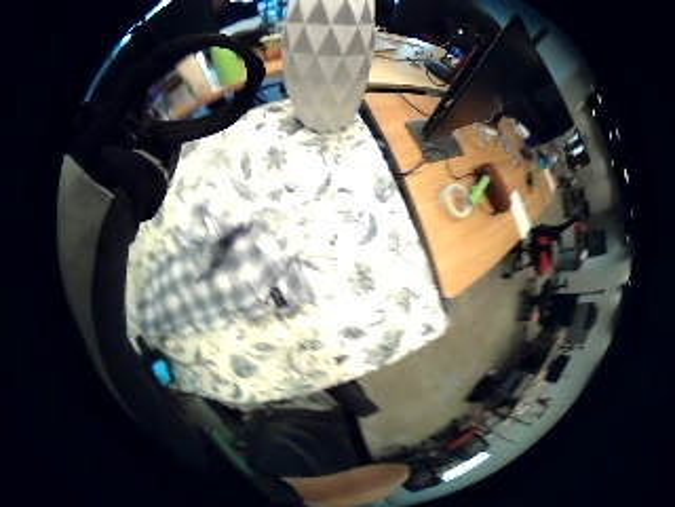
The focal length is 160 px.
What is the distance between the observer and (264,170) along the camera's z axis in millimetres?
300

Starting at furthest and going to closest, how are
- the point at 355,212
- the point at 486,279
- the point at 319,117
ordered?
1. the point at 486,279
2. the point at 355,212
3. the point at 319,117

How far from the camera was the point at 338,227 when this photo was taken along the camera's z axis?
319 millimetres

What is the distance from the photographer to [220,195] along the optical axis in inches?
11.10

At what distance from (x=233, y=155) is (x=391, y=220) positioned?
373mm

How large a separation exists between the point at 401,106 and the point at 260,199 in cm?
53.2

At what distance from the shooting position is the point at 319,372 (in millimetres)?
288

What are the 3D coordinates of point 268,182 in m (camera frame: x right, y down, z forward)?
(-0.143, -0.096, 0.301)

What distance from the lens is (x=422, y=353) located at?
99.8cm

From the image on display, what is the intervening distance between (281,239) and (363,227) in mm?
164

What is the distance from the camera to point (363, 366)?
0.297 metres

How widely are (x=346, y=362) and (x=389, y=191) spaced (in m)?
0.391

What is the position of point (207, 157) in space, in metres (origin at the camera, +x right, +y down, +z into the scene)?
(-0.303, -0.168, 0.283)

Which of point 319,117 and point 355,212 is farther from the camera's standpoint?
point 355,212

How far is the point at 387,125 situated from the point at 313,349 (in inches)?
24.06

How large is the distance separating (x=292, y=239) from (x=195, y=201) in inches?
9.33

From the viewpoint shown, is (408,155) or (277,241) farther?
(408,155)

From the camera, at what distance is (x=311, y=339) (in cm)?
29.8

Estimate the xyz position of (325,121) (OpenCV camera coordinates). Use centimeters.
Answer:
(-2.6, -19.4, 25.4)

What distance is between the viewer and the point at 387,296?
32.6 cm

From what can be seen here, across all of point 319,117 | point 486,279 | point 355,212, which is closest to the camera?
point 319,117

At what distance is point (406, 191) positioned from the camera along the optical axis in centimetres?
41.1
